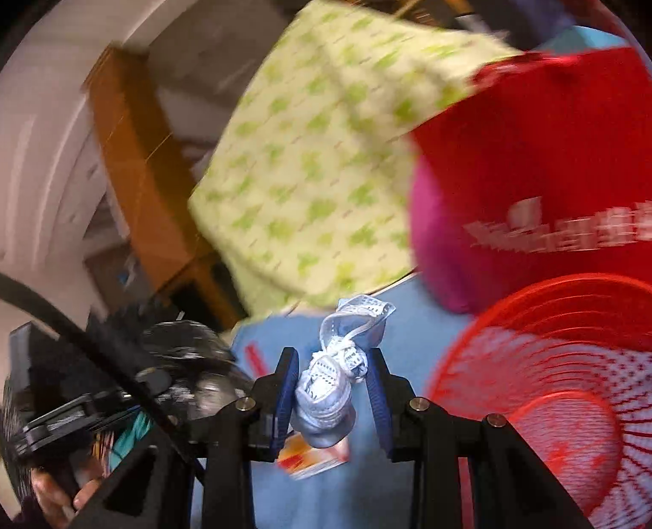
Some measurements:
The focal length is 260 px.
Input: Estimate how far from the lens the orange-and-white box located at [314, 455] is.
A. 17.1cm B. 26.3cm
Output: B.
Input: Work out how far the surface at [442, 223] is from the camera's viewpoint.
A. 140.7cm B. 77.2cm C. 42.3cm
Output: C.
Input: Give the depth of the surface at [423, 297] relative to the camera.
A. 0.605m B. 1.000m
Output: A.
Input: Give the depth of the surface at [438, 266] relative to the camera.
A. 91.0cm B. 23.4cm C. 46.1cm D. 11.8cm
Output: C.
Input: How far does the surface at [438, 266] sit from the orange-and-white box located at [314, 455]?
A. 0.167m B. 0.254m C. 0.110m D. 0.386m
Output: D.
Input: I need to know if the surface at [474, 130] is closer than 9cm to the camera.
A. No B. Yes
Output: A.
